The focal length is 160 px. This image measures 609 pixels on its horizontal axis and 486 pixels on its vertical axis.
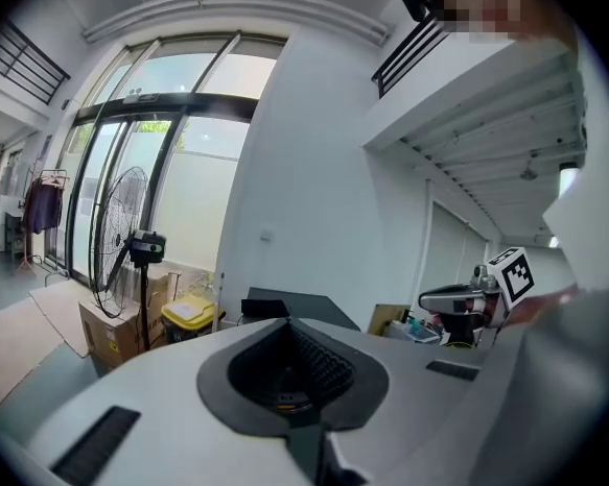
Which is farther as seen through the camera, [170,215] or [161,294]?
[170,215]

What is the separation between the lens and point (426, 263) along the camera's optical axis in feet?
6.482

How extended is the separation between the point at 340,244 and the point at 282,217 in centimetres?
58.8

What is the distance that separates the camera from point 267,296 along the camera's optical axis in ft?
3.165

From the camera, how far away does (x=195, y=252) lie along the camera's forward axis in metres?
1.403

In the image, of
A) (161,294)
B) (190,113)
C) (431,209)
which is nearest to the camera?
(161,294)

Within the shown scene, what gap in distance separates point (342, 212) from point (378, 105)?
1203mm

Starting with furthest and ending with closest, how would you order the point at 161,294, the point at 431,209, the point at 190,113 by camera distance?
the point at 431,209
the point at 190,113
the point at 161,294

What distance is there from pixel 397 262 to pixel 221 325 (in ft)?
6.086

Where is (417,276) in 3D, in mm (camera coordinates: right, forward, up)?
(1436, 1786, -426)

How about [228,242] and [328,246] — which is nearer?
[228,242]

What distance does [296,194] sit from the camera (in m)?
1.339

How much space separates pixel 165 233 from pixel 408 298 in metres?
2.960

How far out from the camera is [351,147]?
1.453 meters

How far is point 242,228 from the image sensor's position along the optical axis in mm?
1242

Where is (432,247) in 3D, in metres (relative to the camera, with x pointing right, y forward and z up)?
(1.882, 2.003, -0.067)

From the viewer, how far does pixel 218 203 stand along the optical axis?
1440 millimetres

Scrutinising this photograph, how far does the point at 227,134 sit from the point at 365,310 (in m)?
2.464

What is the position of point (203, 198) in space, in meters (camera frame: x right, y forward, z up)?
(-1.029, 1.402, 0.460)

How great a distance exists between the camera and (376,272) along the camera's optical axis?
1.613m

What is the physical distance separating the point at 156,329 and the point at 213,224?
1.137 metres

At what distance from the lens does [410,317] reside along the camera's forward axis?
5.537 feet

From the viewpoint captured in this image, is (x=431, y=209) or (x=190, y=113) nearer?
(x=190, y=113)
